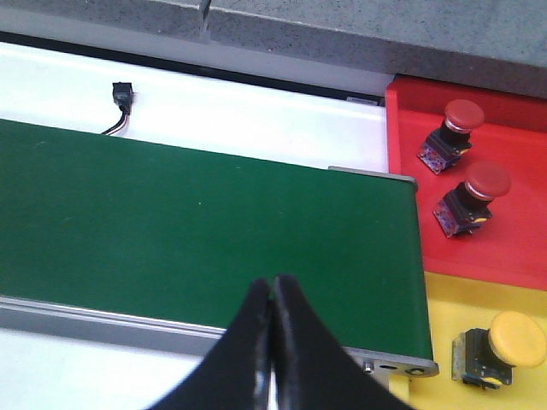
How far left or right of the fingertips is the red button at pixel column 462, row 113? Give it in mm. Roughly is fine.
Right: 180mm.

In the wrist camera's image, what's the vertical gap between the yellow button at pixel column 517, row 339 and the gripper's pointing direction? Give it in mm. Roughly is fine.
Down: 117mm.

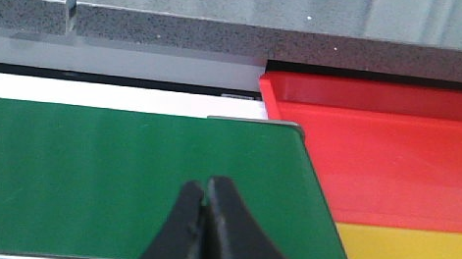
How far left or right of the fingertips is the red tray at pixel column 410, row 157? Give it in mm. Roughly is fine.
Right: 204mm.

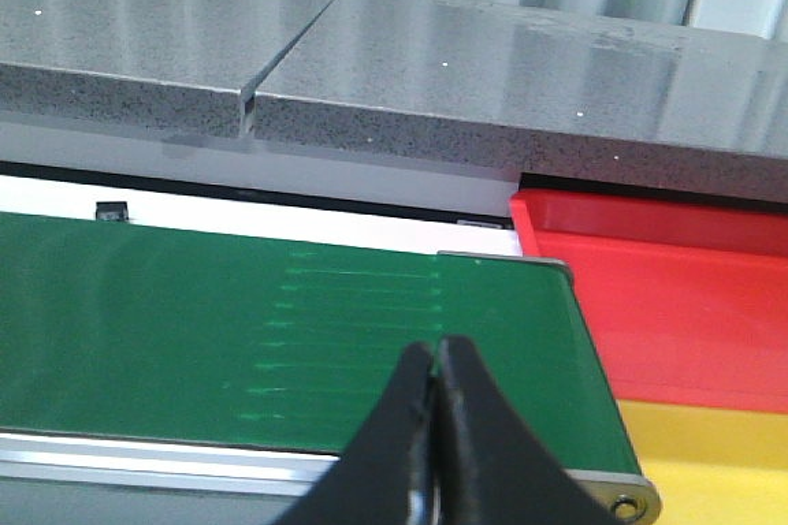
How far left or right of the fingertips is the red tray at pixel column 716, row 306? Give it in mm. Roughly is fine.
Right: 201mm.

